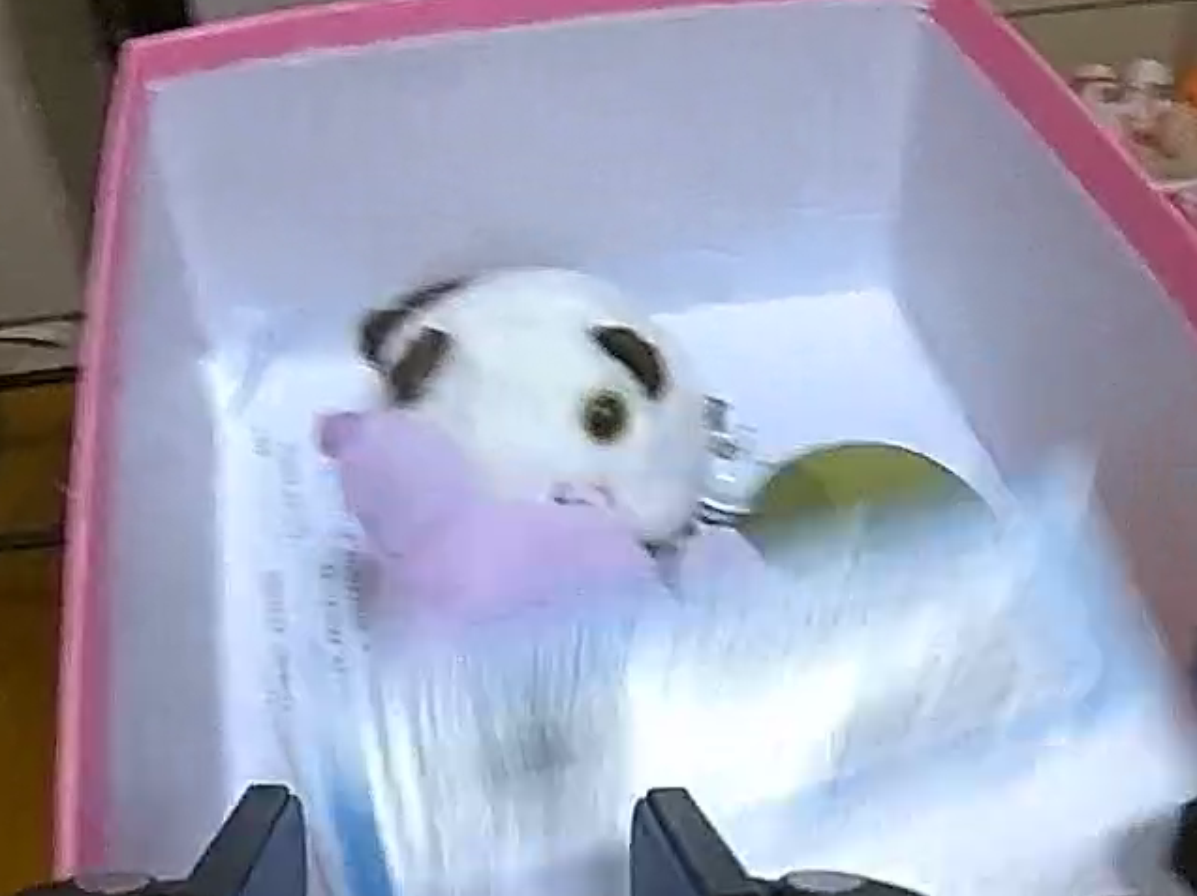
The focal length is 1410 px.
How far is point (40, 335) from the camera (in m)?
1.39
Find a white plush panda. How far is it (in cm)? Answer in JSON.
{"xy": [544, 370], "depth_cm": 28.4}
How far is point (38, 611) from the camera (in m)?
1.25
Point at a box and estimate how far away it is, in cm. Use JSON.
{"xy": [878, 218], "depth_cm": 37.8}
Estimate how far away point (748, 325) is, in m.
0.39
